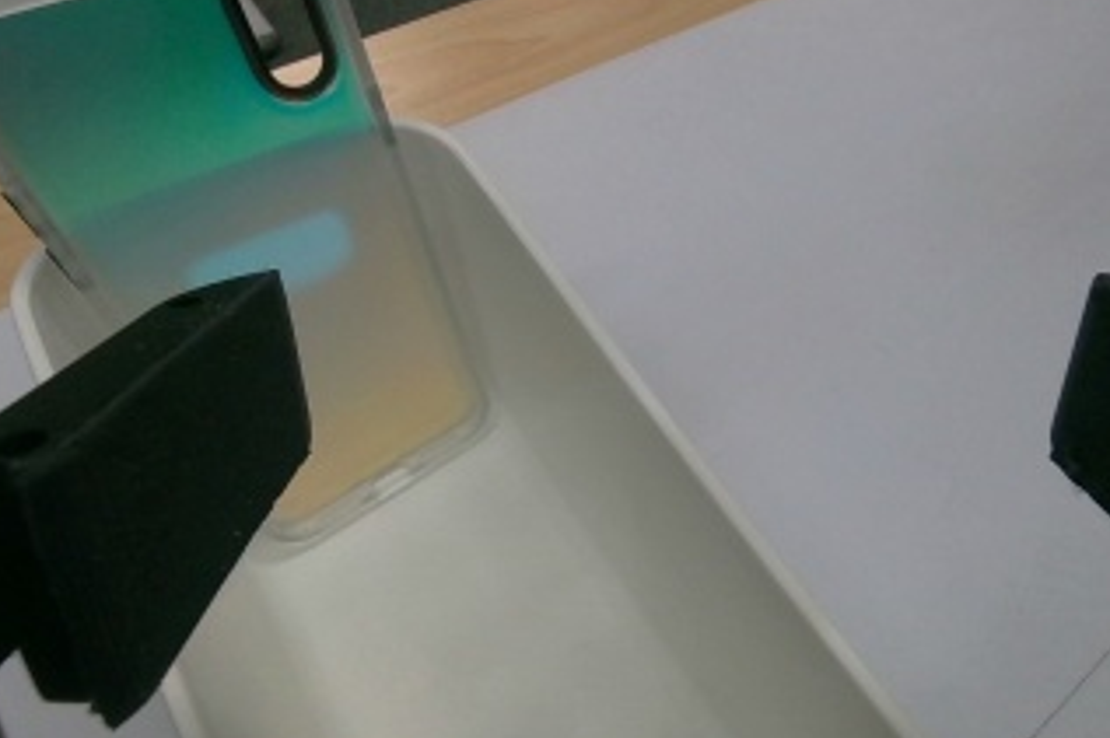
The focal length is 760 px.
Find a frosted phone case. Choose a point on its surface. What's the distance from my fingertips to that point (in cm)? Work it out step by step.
Where the fingertips would meet: at (664, 331), depth ≈ 10.8 cm
Frosted phone case: at (190, 176), depth ≈ 16.1 cm
Ahead = object depth - fingertip depth = 16.1 - 10.8 = 5.3 cm
Right of the fingertips ≈ -9.8 cm
Down from the fingertips ≈ -3.5 cm
Distance = √(ahead² + right² + down²) = √(5.3² + (-9.8)² + (-3.5)²) = 11.7 cm
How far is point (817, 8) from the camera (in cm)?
38.9
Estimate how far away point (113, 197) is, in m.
0.154
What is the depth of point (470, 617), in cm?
21.3
